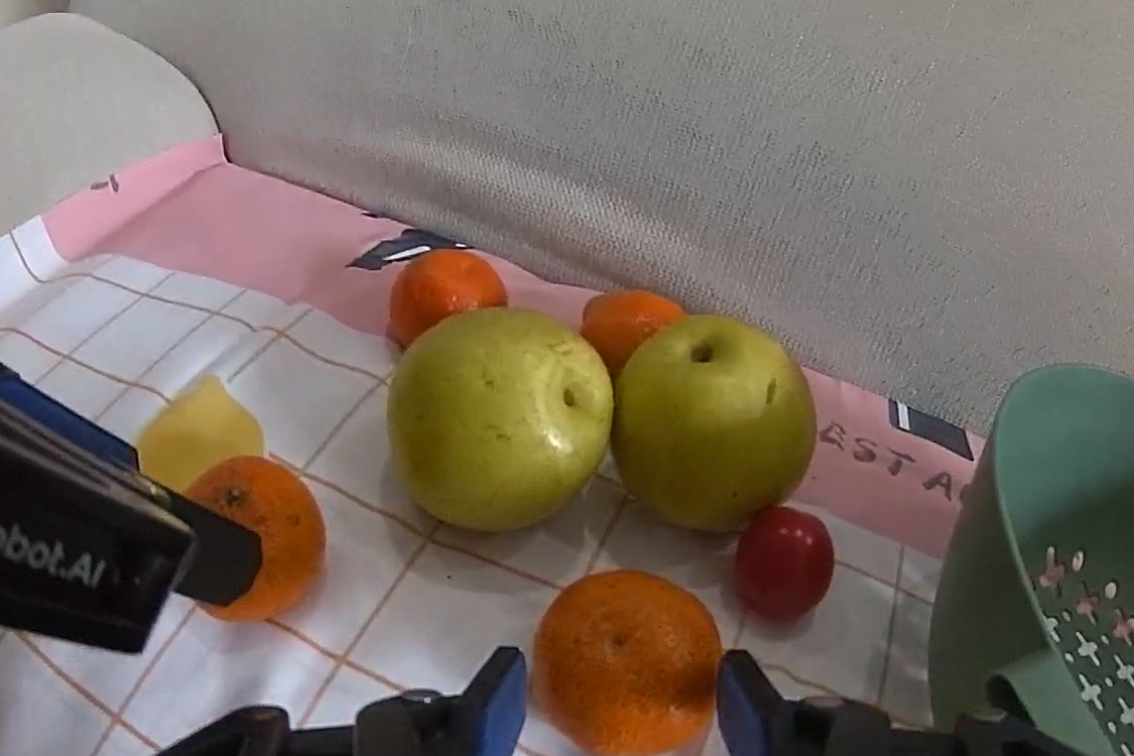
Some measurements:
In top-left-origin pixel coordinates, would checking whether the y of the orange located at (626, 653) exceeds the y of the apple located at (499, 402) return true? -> Yes
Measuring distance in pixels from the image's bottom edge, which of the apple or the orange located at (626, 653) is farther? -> The apple
